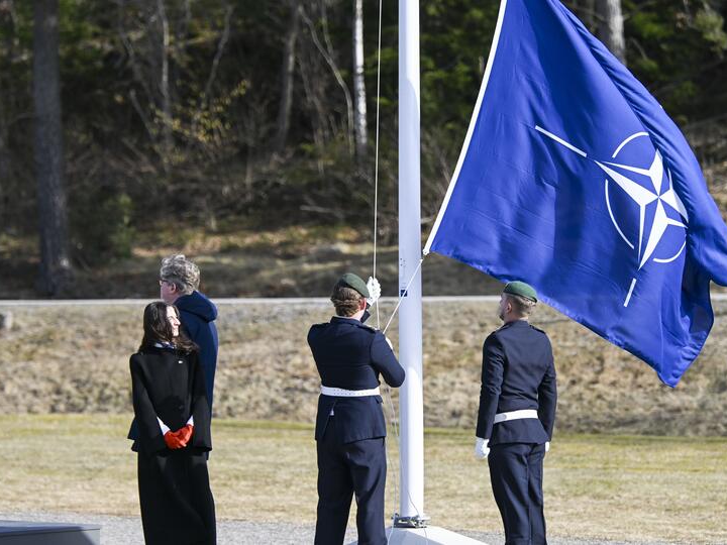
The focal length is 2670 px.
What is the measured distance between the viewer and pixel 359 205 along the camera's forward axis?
71313 millimetres

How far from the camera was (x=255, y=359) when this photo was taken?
44.8 metres

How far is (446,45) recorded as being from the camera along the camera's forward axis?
245 ft

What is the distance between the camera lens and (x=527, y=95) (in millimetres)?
16818

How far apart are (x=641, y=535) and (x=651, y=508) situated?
3155 mm

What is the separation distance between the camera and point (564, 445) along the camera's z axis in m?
34.1

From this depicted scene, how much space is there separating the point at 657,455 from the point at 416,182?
52.4 ft

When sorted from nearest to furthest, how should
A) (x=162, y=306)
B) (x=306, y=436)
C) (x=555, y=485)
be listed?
(x=162, y=306)
(x=555, y=485)
(x=306, y=436)

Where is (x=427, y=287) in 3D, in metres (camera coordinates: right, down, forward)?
(1.39, 0.32, 58.10)

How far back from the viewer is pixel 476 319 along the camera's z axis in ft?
148

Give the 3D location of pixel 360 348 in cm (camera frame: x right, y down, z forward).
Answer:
(-1, 43, 1500)

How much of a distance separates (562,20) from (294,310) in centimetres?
3133

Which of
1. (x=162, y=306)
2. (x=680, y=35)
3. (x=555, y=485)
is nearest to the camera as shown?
(x=162, y=306)

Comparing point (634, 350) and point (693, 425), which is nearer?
point (634, 350)

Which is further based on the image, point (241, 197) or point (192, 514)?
point (241, 197)

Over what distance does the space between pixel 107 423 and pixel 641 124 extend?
23293 millimetres

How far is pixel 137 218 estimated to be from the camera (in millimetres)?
76344

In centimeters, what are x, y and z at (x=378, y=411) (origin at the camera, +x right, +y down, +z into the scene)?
(8, 80, 1533)

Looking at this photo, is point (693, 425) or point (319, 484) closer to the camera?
point (319, 484)

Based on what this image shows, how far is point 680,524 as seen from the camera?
21.6m

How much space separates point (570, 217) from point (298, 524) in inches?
234

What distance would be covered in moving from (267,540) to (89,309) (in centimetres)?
3091

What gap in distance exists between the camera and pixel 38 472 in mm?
29092
